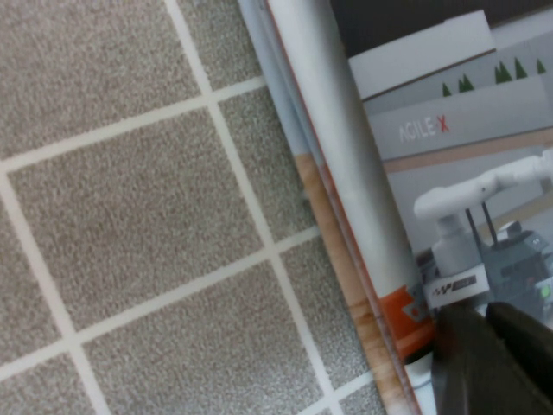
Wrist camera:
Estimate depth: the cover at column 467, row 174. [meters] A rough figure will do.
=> 0.13 m.
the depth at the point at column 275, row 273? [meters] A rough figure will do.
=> 0.13 m.
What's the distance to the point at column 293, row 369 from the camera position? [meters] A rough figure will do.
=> 0.13 m.
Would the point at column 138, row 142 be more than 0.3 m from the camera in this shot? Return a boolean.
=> False
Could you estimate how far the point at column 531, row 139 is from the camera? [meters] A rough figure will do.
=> 0.13 m.
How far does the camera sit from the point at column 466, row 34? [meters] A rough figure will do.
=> 0.13 m.
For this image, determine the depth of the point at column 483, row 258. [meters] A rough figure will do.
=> 0.13 m.
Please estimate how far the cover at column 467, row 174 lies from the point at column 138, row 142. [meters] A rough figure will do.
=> 0.08 m.
